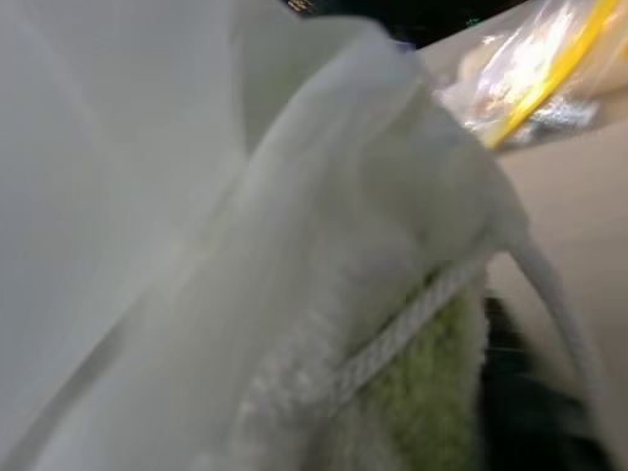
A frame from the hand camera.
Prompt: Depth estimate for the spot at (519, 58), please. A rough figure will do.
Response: It's 0.27 m away.

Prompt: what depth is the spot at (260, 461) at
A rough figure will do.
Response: I'd estimate 0.05 m.

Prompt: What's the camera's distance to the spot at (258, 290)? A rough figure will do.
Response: About 0.05 m from the camera.

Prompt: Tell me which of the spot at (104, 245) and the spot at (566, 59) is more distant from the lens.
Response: Probably the spot at (566, 59).

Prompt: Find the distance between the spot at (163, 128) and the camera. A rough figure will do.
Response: Roughly 0.08 m from the viewpoint.

